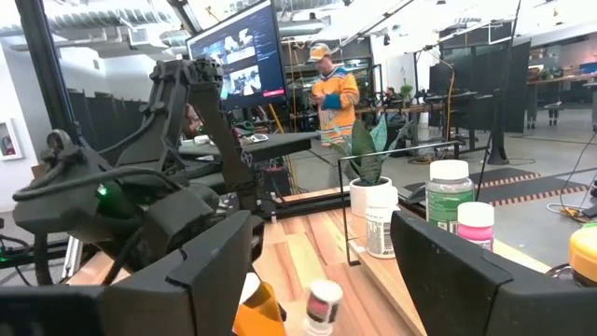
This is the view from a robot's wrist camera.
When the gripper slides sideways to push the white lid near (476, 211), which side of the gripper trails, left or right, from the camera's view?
Left
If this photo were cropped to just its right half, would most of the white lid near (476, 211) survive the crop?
Yes
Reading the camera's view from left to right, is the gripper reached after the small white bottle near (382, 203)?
No
